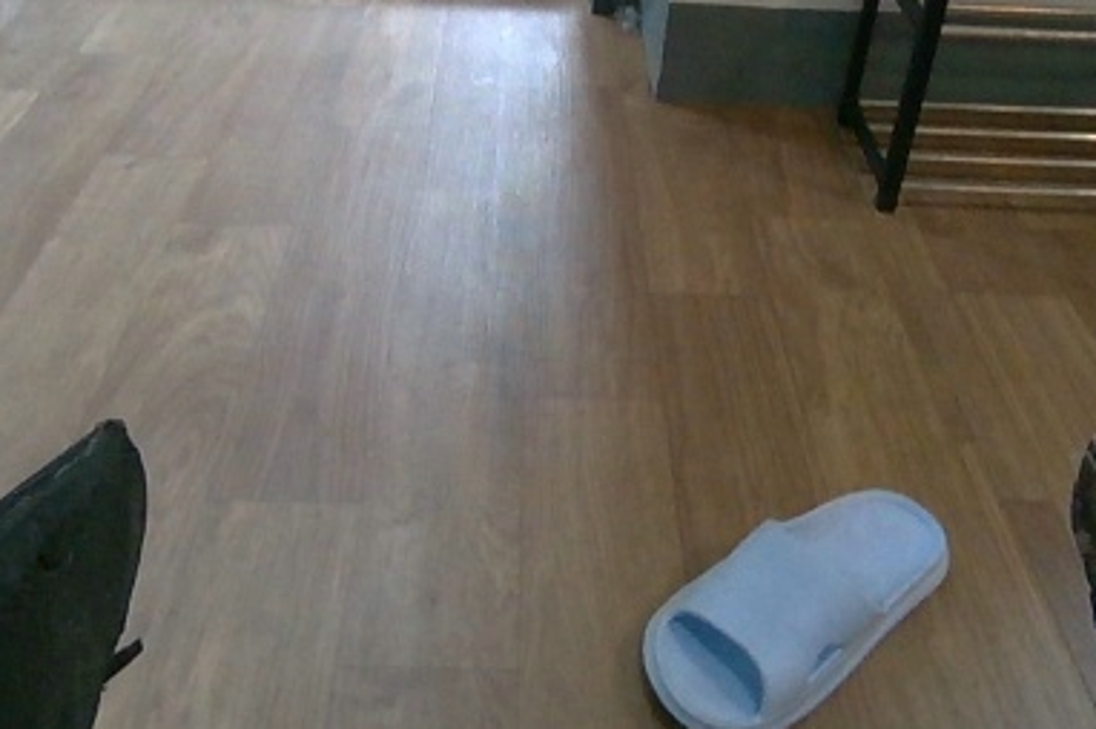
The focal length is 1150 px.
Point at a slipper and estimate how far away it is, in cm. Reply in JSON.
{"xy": [756, 644], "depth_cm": 60.8}
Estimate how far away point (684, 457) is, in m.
0.80
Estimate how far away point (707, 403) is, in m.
0.84
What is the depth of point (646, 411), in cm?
83.7
